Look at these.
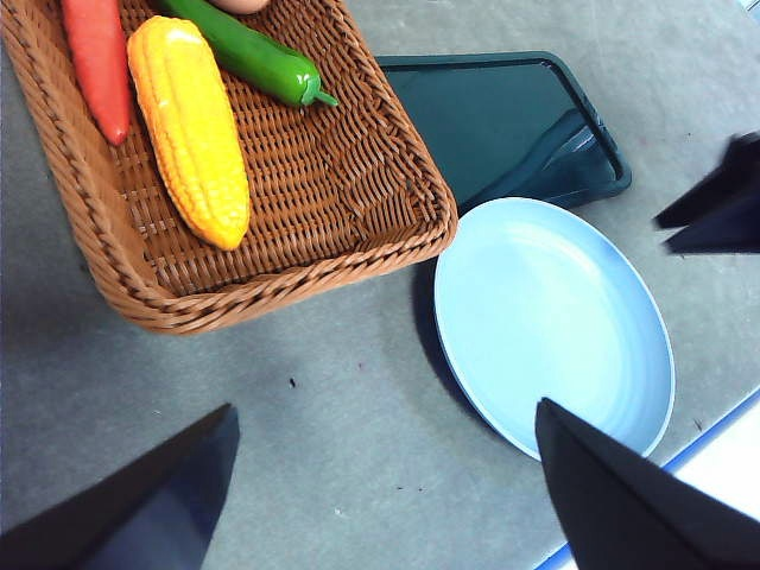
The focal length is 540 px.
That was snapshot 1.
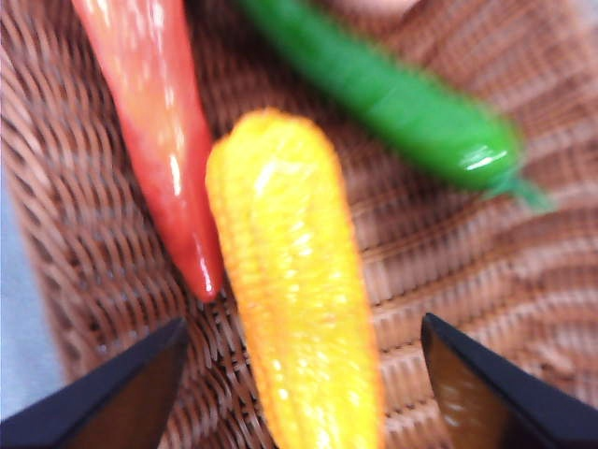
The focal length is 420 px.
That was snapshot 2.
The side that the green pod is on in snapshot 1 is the left.
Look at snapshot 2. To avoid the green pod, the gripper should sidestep left.
